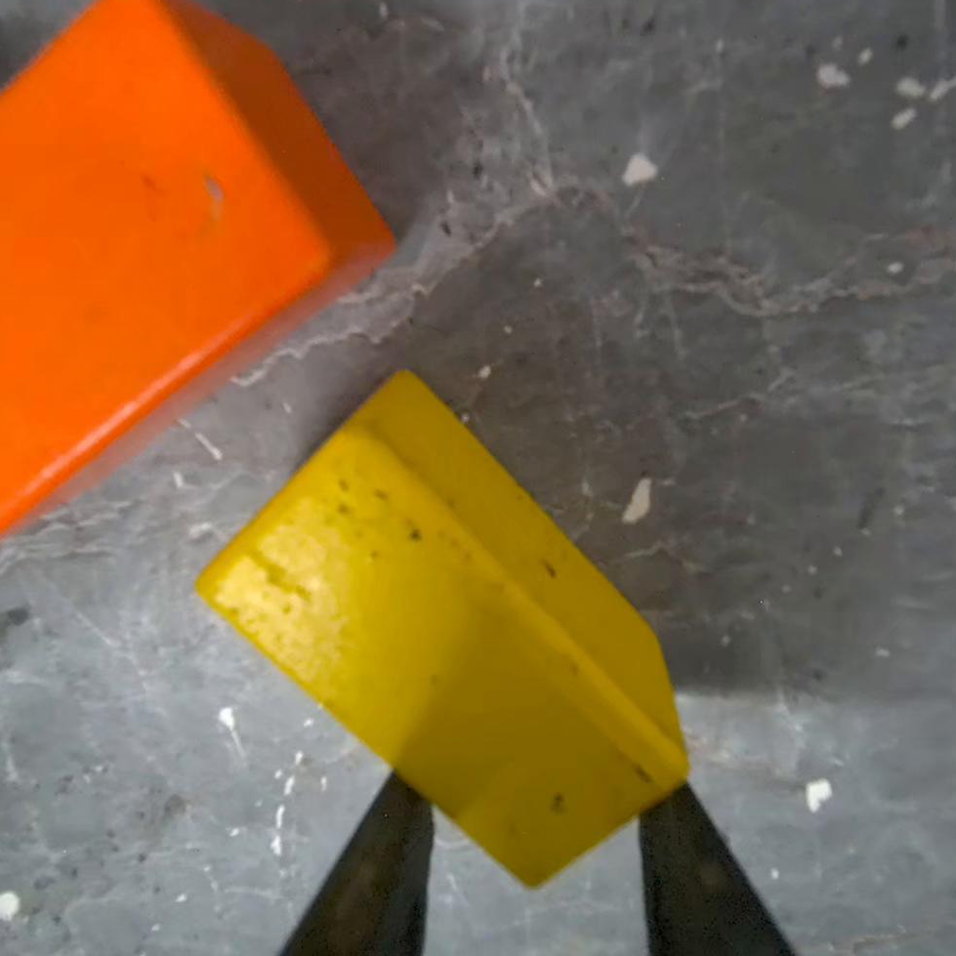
<question>how far left or right do the fingers have to go to be in line with the orange block at (138, 219)
1. right by 4.0 cm 2. left by 4.0 cm</question>
<answer>2. left by 4.0 cm</answer>
<question>How much higher or lower than the tool line is the orange block at (138, 219), as seen by the wrist camera?
1. up by 7.6 cm 2. down by 7.6 cm</question>
<answer>1. up by 7.6 cm</answer>
<question>In the tool frame, what's the up-or-down component of the offset to the yellow block at (404, 581) from the tool axis?
1. up by 3.9 cm 2. down by 3.9 cm</question>
<answer>1. up by 3.9 cm</answer>
<question>what sideways move puts the gripper in line with the yellow block at (404, 581)? (in centimetres)</question>
<answer>left by 1.7 cm</answer>
